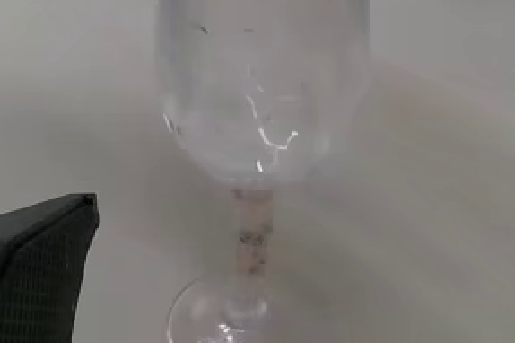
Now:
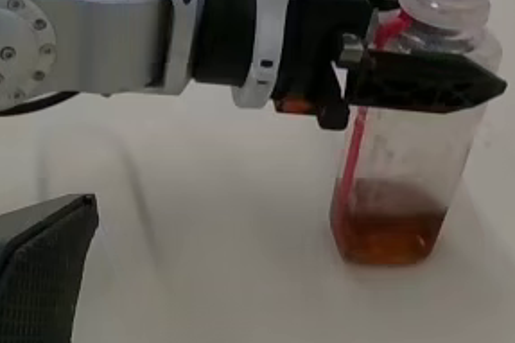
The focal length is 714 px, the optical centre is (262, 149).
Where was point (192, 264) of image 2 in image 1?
out of view
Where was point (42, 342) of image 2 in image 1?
on the gripper
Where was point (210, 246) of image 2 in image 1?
out of view
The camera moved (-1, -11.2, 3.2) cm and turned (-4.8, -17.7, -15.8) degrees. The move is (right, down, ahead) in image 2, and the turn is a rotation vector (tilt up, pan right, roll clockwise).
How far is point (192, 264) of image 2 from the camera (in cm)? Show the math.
Same point in image 1: out of view, so can't triangulate
Depth by eye ≈ 38.5 cm
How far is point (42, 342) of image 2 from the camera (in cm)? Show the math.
Same point in image 1: it moves with the camera, so can't triangulate
Depth by eye ≈ 8.0 cm
